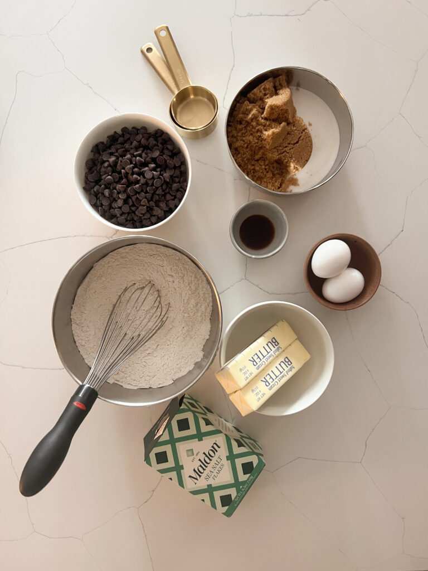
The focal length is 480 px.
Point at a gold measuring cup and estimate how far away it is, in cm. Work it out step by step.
Pixel: (185, 95)
Edge pixels: (155, 28), (206, 136)
Size in pixels = sqrt((206 - 155)**2 + (136 - 28)**2) = 119 px
True size ~ 15.7 cm
Depth = focal length * true size / size in pixels = 480 * 15.7 / 119 = 63.3 cm
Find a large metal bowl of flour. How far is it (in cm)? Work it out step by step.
Pixel: (77, 358)
Edge pixels: (62, 281), (195, 381)
Size in pixels = sqrt((195 - 62)**2 + (381 - 281)**2) = 166 px
True size ~ 20.2 cm
Depth = focal length * true size / size in pixels = 480 * 20.2 / 166 = 58.4 cm
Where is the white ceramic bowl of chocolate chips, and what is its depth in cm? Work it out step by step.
Pixel: (132, 172)
Edge pixels: (110, 117), (156, 226)
Size in pixels = sqrt((156 - 110)**2 + (226 - 117)**2) = 118 px
True size ~ 14.8 cm
Depth = focal length * true size / size in pixels = 480 * 14.8 / 118 = 60.2 cm
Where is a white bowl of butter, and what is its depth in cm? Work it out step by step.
Pixel: (306, 335)
Edge pixels: (247, 308), (319, 396)
Size in pixels = sqrt((319 - 247)**2 + (396 - 308)**2) = 114 px
True size ~ 14.5 cm
Depth = focal length * true size / size in pixels = 480 * 14.5 / 114 = 61.1 cm
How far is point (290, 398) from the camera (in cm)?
61.4
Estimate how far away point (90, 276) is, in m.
0.60
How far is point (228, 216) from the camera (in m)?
0.66
